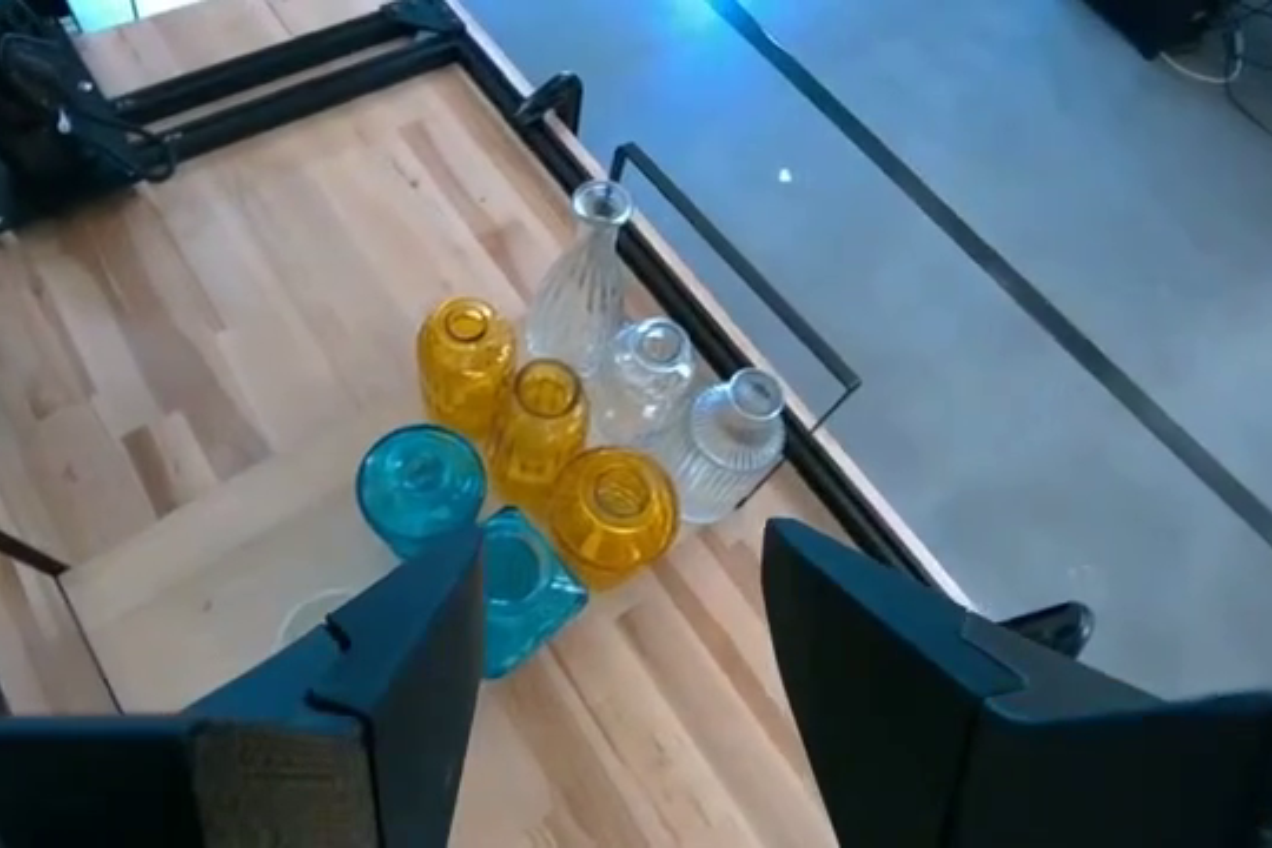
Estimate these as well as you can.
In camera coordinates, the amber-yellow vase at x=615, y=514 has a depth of 39.8 cm.
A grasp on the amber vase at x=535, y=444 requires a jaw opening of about 4.7 cm.
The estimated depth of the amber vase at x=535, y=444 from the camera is 42.1 cm.
